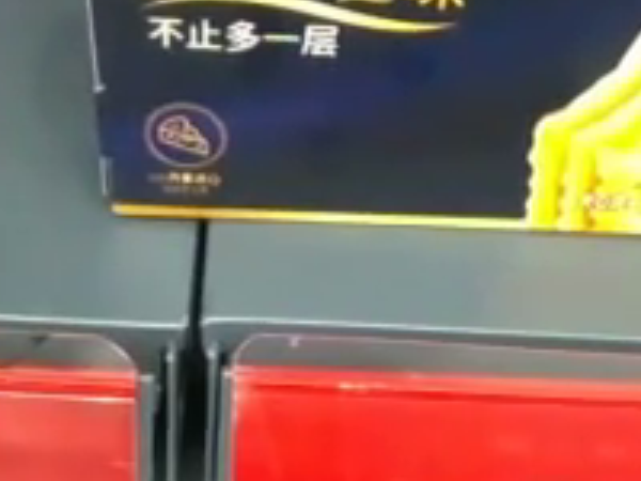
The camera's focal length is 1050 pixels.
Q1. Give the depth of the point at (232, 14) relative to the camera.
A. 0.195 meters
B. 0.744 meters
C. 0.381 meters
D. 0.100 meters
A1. A

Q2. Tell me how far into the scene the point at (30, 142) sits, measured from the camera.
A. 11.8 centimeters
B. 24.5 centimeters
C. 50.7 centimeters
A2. B

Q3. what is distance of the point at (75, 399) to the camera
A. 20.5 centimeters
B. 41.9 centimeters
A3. A

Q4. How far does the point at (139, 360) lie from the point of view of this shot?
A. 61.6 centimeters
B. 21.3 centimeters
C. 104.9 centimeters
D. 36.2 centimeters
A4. B

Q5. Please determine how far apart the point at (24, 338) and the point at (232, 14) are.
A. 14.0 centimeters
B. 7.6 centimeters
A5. B

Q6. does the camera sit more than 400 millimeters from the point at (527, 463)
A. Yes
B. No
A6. B

